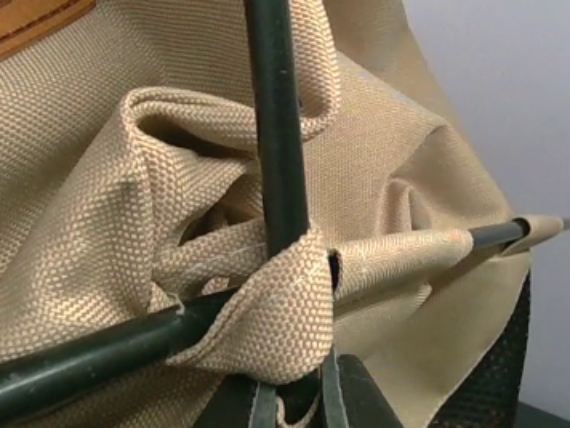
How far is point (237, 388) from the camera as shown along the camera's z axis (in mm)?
81

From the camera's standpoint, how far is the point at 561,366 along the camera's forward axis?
72.3 centimetres

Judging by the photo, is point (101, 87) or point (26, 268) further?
point (101, 87)

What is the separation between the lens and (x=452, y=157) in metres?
0.212

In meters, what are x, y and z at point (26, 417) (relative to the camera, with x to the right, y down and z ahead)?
(-0.030, 0.023, 0.074)

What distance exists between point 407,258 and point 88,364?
74 mm

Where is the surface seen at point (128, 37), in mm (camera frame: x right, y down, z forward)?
(-30, -34, 119)

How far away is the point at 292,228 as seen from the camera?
86 millimetres

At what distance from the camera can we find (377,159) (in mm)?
187

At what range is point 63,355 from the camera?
78 millimetres

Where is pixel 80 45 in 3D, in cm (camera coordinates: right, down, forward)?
(-3.7, -3.0, 11.2)

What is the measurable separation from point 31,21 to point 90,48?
0.036 feet

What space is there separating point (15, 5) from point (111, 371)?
68 mm

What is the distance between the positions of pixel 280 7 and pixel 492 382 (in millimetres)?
190

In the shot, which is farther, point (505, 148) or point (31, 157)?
point (505, 148)

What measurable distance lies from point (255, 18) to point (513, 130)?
68.9 centimetres

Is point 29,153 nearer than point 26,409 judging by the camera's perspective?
No

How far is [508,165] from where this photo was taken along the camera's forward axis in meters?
0.727

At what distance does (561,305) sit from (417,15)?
38.5 centimetres

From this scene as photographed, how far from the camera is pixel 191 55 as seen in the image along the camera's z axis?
0.385 ft

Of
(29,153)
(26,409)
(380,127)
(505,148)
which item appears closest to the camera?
(26,409)

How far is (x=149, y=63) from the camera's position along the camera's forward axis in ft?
0.391

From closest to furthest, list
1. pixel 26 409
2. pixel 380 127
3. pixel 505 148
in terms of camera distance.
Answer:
1. pixel 26 409
2. pixel 380 127
3. pixel 505 148
